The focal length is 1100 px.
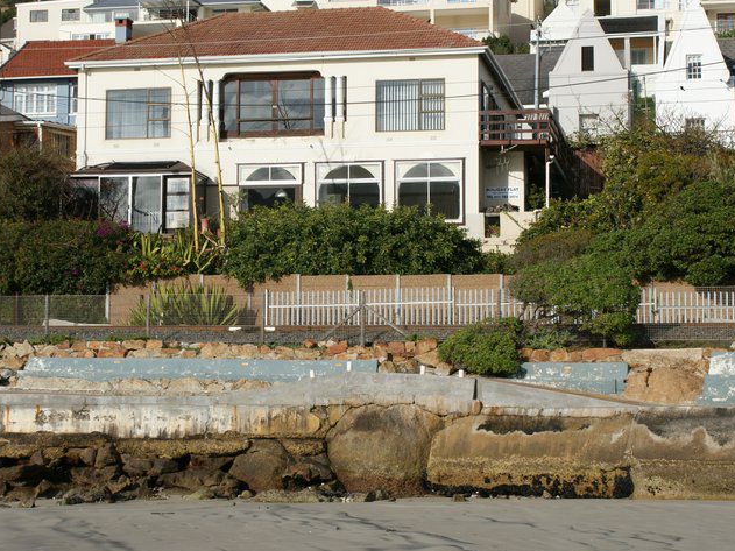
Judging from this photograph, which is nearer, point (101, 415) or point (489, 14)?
point (101, 415)

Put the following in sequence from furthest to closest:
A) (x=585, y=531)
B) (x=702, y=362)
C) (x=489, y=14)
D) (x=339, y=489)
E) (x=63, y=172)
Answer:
(x=489, y=14), (x=63, y=172), (x=702, y=362), (x=339, y=489), (x=585, y=531)

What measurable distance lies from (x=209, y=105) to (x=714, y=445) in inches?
957

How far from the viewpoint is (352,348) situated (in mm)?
25145

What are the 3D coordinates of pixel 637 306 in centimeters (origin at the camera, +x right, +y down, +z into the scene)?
(605, 70, 2468)

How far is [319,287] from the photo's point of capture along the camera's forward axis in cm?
2932

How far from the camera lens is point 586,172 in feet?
142

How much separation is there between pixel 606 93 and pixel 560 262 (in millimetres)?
28881

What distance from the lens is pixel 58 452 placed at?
66.0 feet

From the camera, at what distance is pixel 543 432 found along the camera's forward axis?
62.2 ft

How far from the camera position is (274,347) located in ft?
83.5

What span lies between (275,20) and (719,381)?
84.5ft

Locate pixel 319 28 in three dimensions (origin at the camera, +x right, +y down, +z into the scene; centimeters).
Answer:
(-174, -897, 3990)

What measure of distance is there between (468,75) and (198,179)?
32.2 feet

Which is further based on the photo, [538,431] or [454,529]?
[538,431]

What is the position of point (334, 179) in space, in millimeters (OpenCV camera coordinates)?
(-1107, -3242, 37341)

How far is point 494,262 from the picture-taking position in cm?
3253

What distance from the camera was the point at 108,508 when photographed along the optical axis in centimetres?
1632

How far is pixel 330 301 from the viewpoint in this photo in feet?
90.1

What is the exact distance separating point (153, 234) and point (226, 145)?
551 cm

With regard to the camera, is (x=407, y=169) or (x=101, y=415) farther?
(x=407, y=169)

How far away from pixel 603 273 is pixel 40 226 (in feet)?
54.9

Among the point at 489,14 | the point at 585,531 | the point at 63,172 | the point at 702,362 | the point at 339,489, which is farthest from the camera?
the point at 489,14
